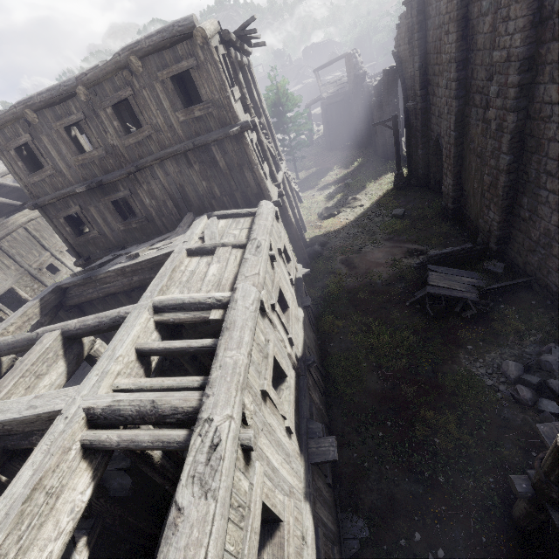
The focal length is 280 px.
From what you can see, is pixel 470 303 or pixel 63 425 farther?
pixel 470 303

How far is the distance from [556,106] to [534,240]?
13.7 ft

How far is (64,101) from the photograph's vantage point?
9.50m

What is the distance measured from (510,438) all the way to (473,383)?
4.60ft

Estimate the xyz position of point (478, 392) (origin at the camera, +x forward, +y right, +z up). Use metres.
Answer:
(7.92, 5.63, -3.21)

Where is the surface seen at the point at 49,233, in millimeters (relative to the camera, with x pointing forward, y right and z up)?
(22016, -18128, 3612)

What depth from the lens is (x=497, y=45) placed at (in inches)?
347

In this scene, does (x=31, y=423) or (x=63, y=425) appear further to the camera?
(x=31, y=423)

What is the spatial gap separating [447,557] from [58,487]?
723cm

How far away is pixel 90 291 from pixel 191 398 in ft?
22.3

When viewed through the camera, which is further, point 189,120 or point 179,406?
point 189,120

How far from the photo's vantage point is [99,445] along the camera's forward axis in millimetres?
3658

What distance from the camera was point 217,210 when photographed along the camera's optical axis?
11.2 m

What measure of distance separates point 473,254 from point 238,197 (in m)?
10.5

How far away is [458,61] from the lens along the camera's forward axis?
37.6 feet

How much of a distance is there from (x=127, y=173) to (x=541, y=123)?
1366 cm

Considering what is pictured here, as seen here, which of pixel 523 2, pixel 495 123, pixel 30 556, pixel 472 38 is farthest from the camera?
pixel 472 38

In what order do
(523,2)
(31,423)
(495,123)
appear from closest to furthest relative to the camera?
1. (31,423)
2. (523,2)
3. (495,123)

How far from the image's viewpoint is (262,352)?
504cm

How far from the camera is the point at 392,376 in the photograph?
8984 millimetres

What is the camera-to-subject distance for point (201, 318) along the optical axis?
552cm

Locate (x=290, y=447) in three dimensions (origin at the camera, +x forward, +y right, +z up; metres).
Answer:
(4.98, 0.19, -3.00)

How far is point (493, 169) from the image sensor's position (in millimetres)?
10500
